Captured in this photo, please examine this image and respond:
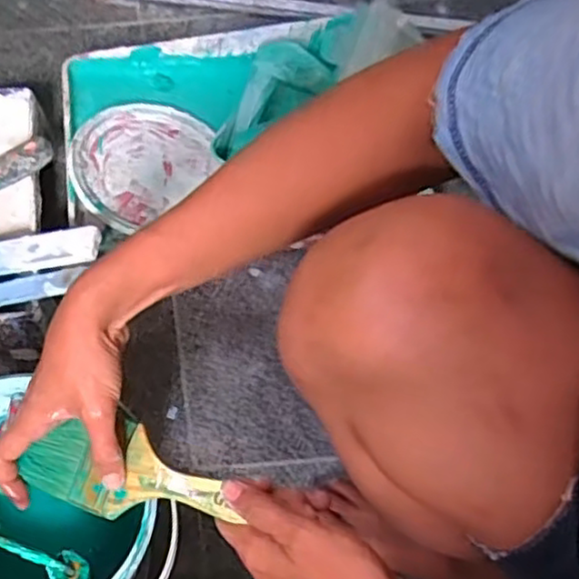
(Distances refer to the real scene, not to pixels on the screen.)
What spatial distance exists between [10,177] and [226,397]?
31.2 cm

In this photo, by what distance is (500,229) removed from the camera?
1.099 ft

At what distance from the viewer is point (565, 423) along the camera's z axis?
0.333 m

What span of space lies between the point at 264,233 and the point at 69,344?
129mm

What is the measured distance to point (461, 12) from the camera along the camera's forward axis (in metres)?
1.007

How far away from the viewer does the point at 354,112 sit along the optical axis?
390mm

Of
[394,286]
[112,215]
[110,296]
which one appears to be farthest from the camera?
[112,215]

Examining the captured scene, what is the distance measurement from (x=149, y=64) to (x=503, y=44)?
57.5 centimetres

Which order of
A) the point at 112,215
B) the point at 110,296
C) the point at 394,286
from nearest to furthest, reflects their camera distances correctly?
the point at 394,286, the point at 110,296, the point at 112,215

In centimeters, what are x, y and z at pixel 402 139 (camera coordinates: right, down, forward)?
(5.0, -7.0, 39.3)

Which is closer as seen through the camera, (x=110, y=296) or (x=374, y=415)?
(x=374, y=415)

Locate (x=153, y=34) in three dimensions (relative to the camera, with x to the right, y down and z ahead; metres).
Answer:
(-0.186, -0.319, 0.950)

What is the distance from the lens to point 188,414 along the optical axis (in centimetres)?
66.6

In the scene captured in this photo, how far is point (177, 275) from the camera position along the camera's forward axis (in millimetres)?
409

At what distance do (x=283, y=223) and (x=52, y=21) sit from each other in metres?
0.678

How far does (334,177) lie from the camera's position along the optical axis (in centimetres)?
39.9

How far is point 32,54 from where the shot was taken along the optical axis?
88.8 cm

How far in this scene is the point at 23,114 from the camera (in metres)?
0.753

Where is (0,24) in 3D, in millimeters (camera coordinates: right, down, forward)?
(-382, -341, 917)

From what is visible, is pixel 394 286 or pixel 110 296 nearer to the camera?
pixel 394 286

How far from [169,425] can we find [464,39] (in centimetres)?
41.6

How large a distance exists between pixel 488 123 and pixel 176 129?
1.699 feet

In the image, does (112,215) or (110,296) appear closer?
(110,296)
